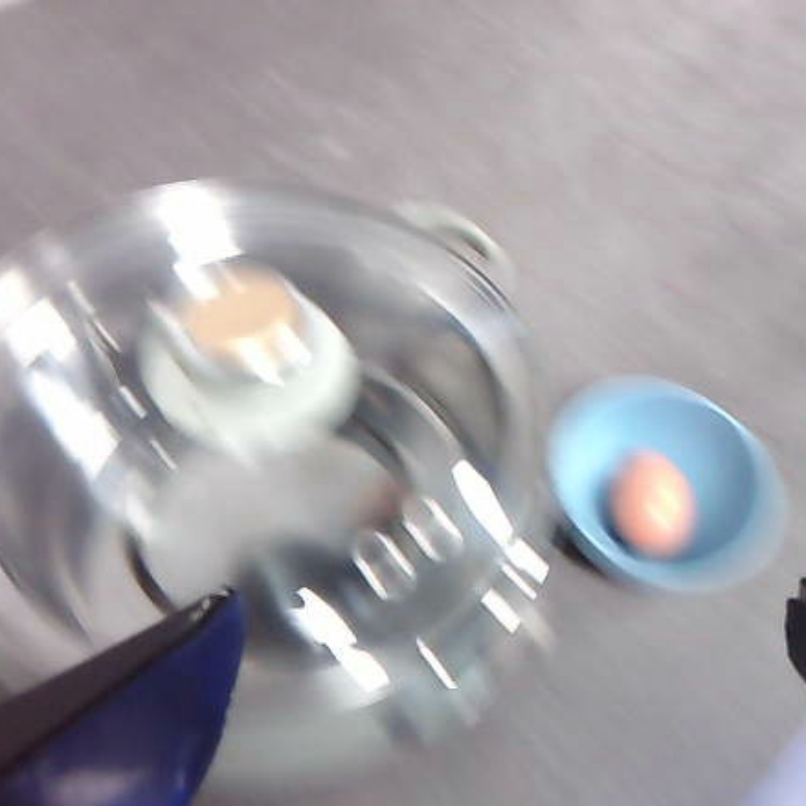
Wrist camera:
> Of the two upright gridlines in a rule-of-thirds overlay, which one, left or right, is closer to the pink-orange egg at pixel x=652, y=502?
Right.
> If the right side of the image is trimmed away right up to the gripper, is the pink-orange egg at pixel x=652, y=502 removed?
Yes.
